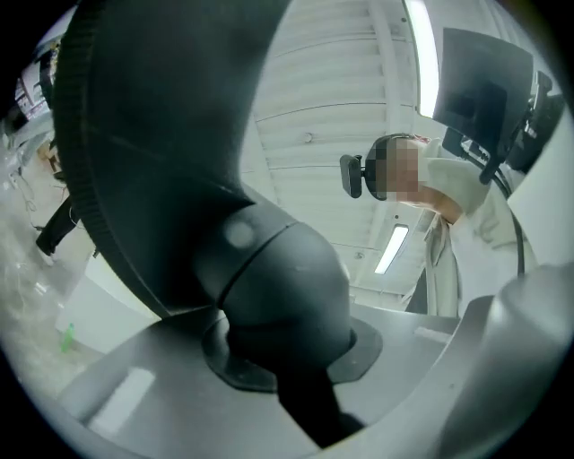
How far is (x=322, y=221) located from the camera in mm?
2462

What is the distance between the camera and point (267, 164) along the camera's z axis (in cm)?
211.3

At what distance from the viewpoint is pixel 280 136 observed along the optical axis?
171.5 centimetres

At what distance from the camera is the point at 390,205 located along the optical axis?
1692mm

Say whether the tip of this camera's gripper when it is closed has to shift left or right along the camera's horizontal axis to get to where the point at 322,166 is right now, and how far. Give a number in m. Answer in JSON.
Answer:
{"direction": "right", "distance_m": 0.502}

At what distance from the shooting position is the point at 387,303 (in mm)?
2699

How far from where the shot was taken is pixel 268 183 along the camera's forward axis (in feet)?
7.533

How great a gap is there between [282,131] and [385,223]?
2108mm

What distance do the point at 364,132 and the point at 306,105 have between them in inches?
30.76

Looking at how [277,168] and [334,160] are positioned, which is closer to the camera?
[334,160]

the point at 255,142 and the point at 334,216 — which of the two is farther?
the point at 334,216

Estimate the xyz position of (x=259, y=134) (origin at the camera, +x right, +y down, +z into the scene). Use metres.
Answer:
(-0.404, -1.404, 1.799)

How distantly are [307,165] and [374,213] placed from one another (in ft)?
4.194

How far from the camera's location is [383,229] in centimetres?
197.7

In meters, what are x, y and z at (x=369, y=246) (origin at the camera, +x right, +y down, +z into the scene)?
(1.520, 0.357, 2.225)

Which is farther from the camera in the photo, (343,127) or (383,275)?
(383,275)

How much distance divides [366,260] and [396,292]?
1737 millimetres

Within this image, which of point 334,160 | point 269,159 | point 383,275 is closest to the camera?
point 334,160

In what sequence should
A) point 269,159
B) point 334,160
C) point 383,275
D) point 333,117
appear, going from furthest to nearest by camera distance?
point 383,275 → point 269,159 → point 334,160 → point 333,117

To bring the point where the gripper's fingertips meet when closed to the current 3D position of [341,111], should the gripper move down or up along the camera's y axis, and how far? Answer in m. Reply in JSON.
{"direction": "up", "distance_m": 1.407}

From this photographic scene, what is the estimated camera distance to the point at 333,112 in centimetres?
126.9

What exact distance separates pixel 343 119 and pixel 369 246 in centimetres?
207.6

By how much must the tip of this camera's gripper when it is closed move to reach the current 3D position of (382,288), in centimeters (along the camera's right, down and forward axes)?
(253.8, 156.2, 286.2)

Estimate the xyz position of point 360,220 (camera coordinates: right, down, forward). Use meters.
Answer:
(1.241, -0.108, 2.086)

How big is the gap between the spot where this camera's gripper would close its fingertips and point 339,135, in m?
1.887

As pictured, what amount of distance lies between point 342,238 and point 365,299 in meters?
1.949

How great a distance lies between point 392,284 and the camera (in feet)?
8.998
